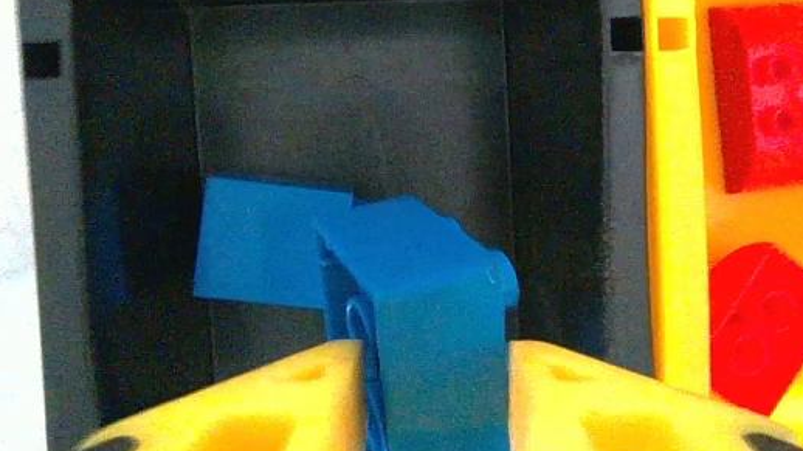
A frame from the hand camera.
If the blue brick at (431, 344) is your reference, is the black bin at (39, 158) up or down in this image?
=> Up.
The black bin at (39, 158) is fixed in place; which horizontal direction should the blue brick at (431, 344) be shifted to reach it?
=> Left.
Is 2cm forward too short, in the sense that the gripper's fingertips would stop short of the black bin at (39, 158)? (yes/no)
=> Yes.
